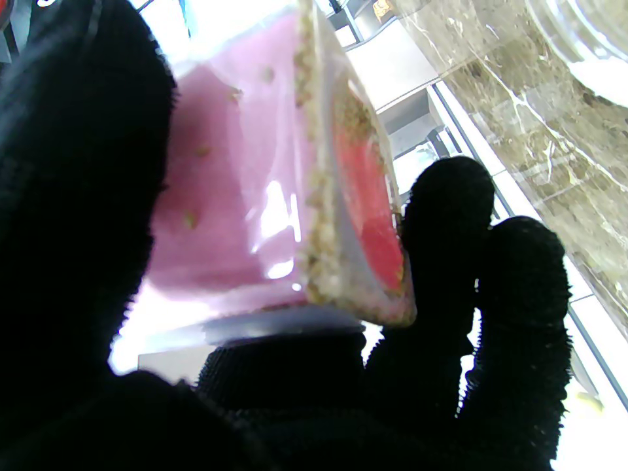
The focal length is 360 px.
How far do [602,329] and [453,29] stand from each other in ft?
1.41

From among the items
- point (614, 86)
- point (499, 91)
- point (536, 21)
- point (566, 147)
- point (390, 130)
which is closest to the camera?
point (614, 86)

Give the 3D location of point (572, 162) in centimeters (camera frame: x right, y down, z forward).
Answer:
(23.7, -6.7, 34.0)

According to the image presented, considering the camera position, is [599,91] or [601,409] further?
[601,409]

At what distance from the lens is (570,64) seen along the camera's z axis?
0.11 m

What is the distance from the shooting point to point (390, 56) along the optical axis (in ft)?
2.78

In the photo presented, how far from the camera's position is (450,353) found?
0.10 meters

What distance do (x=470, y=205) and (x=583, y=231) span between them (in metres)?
0.38

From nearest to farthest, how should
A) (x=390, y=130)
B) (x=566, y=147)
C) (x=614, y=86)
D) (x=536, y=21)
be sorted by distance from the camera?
(x=614, y=86) < (x=536, y=21) < (x=566, y=147) < (x=390, y=130)

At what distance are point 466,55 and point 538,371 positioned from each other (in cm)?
46.8

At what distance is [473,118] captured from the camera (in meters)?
0.57

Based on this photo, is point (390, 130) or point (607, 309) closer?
point (607, 309)

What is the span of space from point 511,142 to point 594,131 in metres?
0.18

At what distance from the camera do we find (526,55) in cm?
31.8

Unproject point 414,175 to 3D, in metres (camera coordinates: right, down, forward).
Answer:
(0.200, -0.120, 0.731)

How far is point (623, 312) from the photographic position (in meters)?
0.39

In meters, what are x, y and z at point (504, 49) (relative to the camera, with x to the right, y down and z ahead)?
(0.182, -0.178, 0.352)

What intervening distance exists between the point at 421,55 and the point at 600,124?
0.63 meters

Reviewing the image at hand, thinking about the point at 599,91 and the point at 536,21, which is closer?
the point at 599,91

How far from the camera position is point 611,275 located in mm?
375

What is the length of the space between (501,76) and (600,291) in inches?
10.55

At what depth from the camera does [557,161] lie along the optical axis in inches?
14.42

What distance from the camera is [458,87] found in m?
0.56
